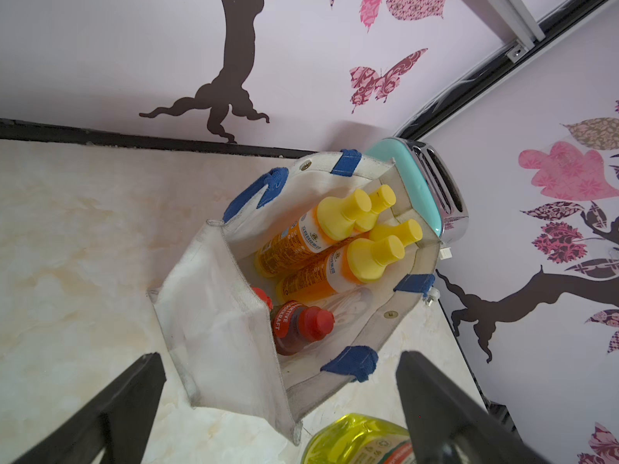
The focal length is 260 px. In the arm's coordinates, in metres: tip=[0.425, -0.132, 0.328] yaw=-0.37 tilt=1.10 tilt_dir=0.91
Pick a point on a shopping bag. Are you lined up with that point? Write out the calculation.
Shopping bag: pixel (221, 320)
Going straight down, the gripper lands at: (154, 385)
Offset right in the picture: about 0.021 m
Offset up in the picture: about 0.043 m
Picture right, in the arm's axes = (cos(yaw), sin(yaw)) = (cos(-0.37), sin(-0.37)) = (0.932, -0.362)
Picture up, in the arm's axes = (-sin(yaw), cos(yaw)) = (0.362, 0.932)
Move = offset right * picture right + offset up * picture up = 0.021 * (0.932, -0.362) + 0.043 * (0.362, 0.932) = (0.035, 0.032) m
New position = tip + move = (0.425, -0.132) + (0.035, 0.032) = (0.460, -0.100) m
Distance to move = sqrt(0.035^2 + 0.032^2) = 0.047 m
Lined up (within 0.02 m)? 0.047 >= 0.02, so no
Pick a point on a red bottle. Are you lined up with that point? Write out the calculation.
Red bottle: pixel (290, 325)
Going straight down, the gripper lands at: (154, 385)
Offset right in the picture: about 0.096 m
Offset up in the picture: about 0.049 m
Picture right, in the arm's axes = (cos(yaw), sin(yaw)) = (cos(-0.37), sin(-0.37)) = (0.932, -0.362)
Picture up, in the arm's axes = (-sin(yaw), cos(yaw)) = (0.362, 0.932)
Move = offset right * picture right + offset up * picture up = 0.096 * (0.932, -0.362) + 0.049 * (0.362, 0.932) = (0.107, 0.011) m
New position = tip + move = (0.425, -0.132) + (0.107, 0.011) = (0.532, -0.121) m
Distance to move = sqrt(0.107^2 + 0.011^2) = 0.108 m
Lined up (within 0.02 m)? 0.108 >= 0.02, so no
